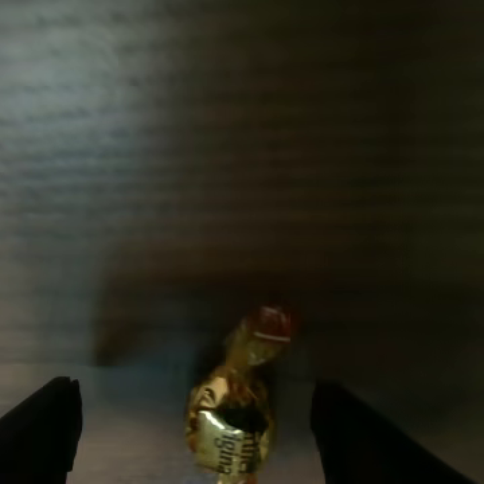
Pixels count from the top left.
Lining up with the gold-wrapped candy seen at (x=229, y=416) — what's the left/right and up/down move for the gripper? 0.6 centimetres right, 0.2 centimetres down.
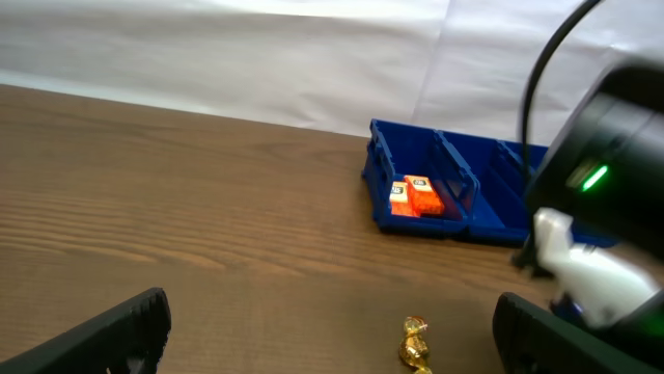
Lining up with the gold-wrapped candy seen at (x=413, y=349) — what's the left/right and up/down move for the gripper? 6.1 centimetres right, 15.2 centimetres down.
